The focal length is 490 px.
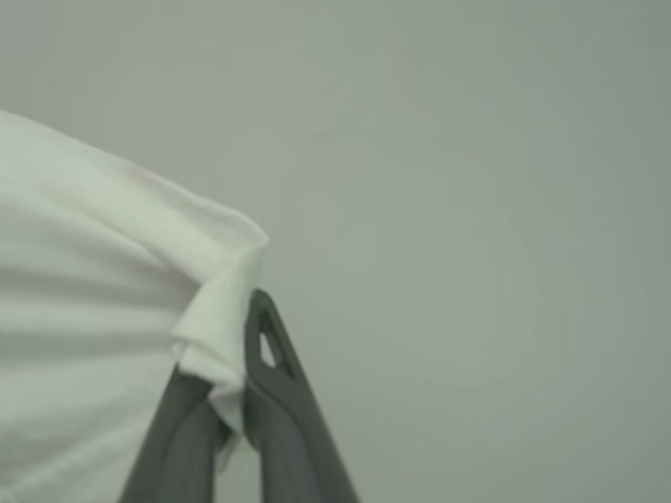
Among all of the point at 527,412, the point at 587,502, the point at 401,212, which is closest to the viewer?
the point at 401,212

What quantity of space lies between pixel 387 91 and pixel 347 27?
0.04m

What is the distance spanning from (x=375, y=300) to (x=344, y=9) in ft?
0.56

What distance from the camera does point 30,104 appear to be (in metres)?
0.24

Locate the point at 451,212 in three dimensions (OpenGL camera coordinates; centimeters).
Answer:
(6.8, 2.3, -31.5)

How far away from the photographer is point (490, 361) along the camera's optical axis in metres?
0.35

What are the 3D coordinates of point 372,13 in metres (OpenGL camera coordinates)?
(0.018, 0.125, -0.271)

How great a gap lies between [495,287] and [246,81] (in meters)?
0.20

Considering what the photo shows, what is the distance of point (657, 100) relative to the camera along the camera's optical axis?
0.34 metres

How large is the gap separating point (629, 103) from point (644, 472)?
28.0 centimetres

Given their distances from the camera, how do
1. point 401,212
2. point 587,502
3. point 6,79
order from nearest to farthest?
point 6,79 → point 401,212 → point 587,502

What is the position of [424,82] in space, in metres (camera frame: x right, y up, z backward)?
(0.047, 0.093, -0.288)

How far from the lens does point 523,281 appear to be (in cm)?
34.0

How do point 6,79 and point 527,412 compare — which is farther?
point 527,412

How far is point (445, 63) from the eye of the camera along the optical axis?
0.945ft

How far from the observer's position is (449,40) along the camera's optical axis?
285mm

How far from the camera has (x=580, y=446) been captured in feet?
1.29

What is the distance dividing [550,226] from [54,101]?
302 mm

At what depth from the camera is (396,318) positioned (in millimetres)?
330

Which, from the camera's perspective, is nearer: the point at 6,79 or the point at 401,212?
the point at 6,79

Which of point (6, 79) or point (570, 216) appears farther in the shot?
point (570, 216)

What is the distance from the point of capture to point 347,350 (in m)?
0.33

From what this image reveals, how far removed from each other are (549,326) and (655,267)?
7.5cm
